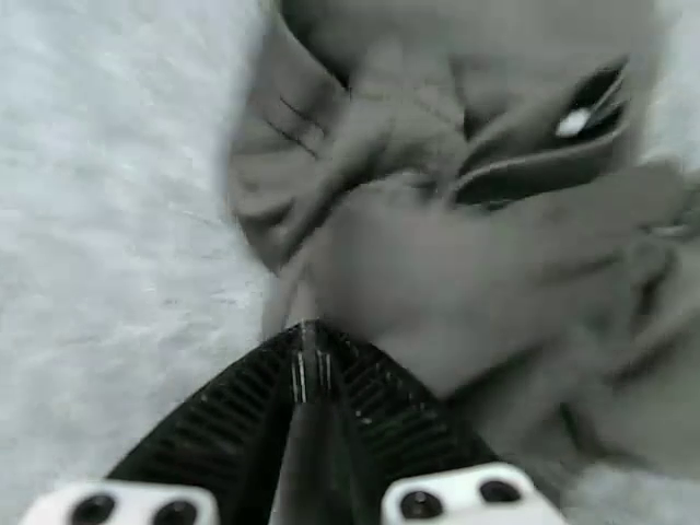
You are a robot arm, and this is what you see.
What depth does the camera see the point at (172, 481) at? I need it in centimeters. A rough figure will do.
8 cm.

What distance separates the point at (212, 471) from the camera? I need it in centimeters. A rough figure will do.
8 cm.

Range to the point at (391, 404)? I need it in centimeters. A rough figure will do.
10 cm.

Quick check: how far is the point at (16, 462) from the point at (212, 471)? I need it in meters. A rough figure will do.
0.11 m.

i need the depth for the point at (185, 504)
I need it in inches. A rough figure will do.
3 in.

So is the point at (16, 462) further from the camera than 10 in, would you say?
No.

